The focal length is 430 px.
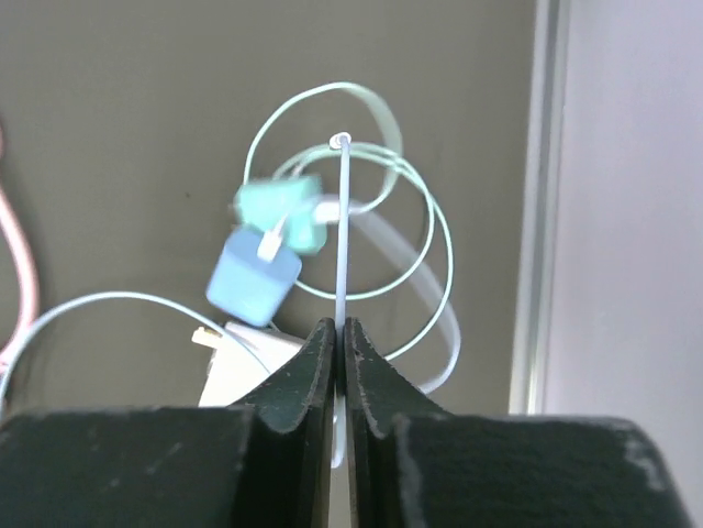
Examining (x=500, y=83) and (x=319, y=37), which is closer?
(x=319, y=37)

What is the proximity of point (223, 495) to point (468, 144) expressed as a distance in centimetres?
31.1

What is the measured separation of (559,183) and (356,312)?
20.1 centimetres

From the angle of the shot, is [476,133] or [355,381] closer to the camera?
[355,381]

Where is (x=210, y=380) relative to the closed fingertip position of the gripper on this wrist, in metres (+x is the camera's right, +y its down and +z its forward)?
(-0.077, 0.044, 0.096)

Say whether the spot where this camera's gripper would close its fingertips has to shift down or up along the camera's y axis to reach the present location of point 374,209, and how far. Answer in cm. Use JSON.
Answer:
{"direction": "up", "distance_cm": 6.0}

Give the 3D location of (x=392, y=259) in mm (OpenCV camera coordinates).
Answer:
(28, -6, 295)

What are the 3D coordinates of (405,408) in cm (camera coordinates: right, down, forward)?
(1.0, 2.5, 7.5)

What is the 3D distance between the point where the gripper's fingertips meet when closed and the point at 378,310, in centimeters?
14.6

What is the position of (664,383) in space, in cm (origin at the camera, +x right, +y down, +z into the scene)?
(18.1, 6.7, 24.6)

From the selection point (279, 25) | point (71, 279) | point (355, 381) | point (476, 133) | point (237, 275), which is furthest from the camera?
point (476, 133)

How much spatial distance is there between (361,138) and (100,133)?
0.165 m

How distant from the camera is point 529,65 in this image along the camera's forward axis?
32.0 cm

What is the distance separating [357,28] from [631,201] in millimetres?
219

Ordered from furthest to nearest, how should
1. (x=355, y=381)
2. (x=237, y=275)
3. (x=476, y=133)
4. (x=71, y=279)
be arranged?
1. (x=476, y=133)
2. (x=71, y=279)
3. (x=237, y=275)
4. (x=355, y=381)

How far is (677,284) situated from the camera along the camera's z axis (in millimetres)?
246

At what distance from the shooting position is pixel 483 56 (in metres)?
0.313

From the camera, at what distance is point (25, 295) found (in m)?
0.245

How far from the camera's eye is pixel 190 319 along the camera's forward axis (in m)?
0.271

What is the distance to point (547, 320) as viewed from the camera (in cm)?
32.6

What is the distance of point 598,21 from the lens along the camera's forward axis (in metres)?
0.330

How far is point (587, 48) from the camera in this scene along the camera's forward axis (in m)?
0.337

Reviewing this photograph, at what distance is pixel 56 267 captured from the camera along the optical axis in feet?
0.843

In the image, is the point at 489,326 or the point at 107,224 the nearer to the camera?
the point at 107,224

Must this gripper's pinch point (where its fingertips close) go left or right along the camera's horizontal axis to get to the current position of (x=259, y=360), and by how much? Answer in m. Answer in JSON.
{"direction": "left", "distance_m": 0.049}

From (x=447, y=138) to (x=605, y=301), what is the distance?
0.518 feet

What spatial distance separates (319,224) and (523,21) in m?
0.228
